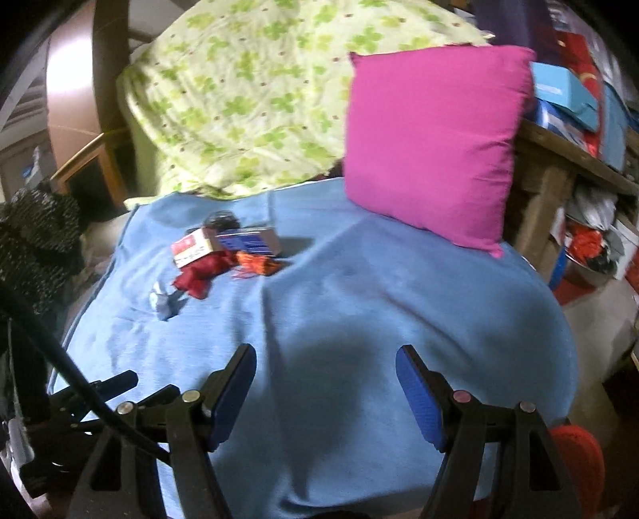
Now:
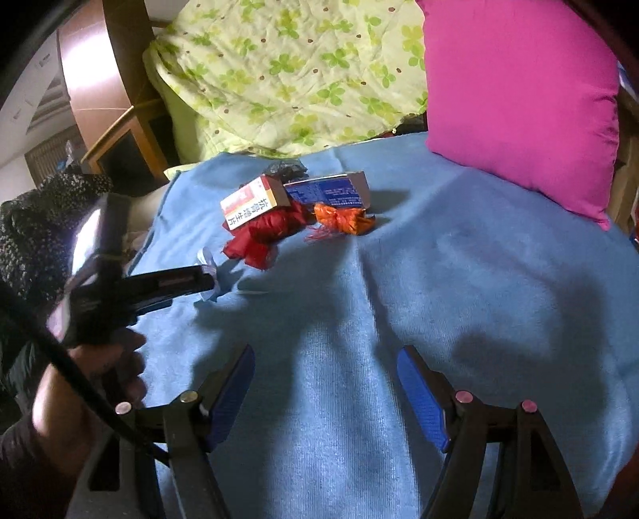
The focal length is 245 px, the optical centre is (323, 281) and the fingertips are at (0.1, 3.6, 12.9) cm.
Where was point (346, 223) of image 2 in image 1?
[258, 267]
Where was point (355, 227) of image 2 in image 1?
[263, 270]
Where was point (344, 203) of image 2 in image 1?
[259, 251]
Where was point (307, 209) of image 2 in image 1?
[233, 254]
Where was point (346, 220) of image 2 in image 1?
[257, 265]
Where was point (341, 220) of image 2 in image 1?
[254, 265]
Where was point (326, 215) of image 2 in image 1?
[245, 260]
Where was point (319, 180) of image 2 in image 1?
[241, 234]
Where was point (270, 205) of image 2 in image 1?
[207, 251]
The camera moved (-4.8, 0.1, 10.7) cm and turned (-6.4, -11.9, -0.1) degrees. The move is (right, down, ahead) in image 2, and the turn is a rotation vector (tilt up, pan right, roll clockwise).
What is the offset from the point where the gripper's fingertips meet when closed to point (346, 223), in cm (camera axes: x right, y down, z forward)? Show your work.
Match in image 1: (258, 267)
Lens distortion: too large to triangulate
Depth ≈ 25.9 cm
Right of the camera = (x − centre x) × depth / focal length = (346 − 323) × 25.9 / 245 = 2.4 cm
Down from the camera = (y − centre y) × depth / focal length = (223 − 281) × 25.9 / 245 = -6.1 cm
Offset = (right, down, depth) − fingertips = (2.4, -6.1, 25.9) − (0.1, 3.6, 12.9) = (2.3, -9.7, 13.0) cm
Between the fingers? no
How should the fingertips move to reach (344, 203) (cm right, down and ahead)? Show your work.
Match in image 1: (259, 251)
Lens distortion: too large to triangulate
Depth ≈ 27.3 cm
Right of the camera ≈ 2.4 cm
Down from the camera ≈ -8.9 cm
Offset = (right, down, depth) − fingertips = (2.4, -8.9, 27.3) − (0.1, 3.6, 12.9) = (2.3, -12.5, 14.4) cm
Between the fingers? no
